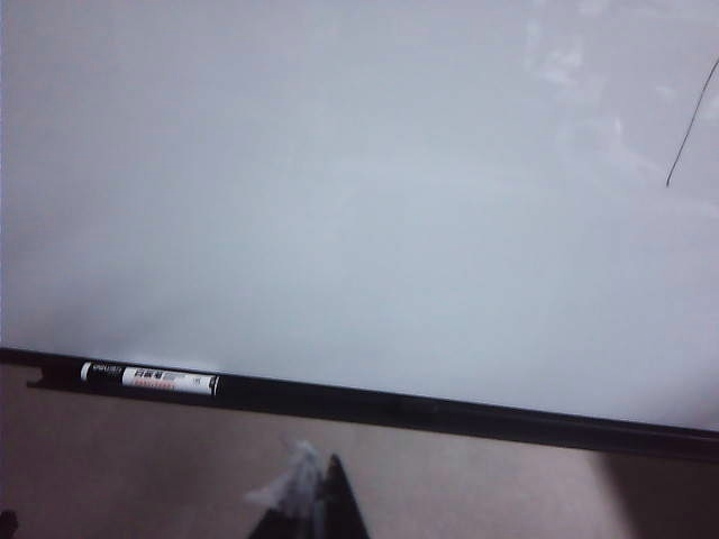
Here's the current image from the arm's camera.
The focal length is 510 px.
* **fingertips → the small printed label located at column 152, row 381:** 410 mm
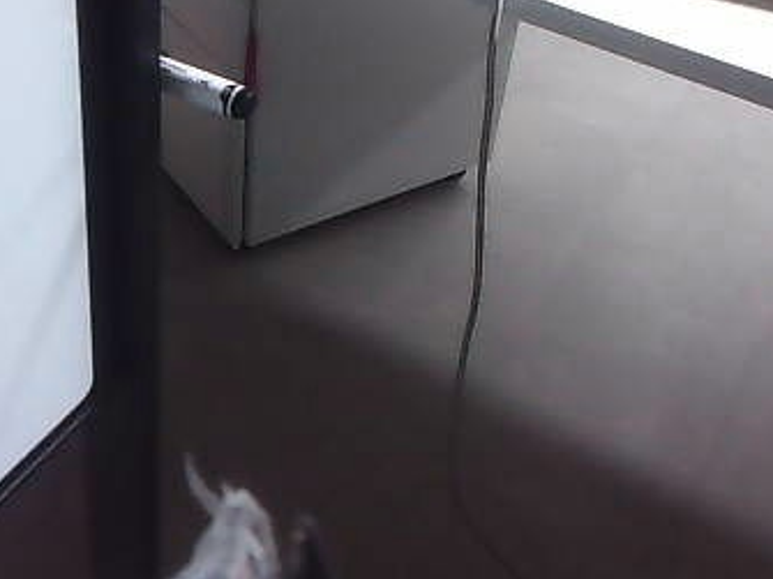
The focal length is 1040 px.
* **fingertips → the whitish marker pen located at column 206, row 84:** 408 mm
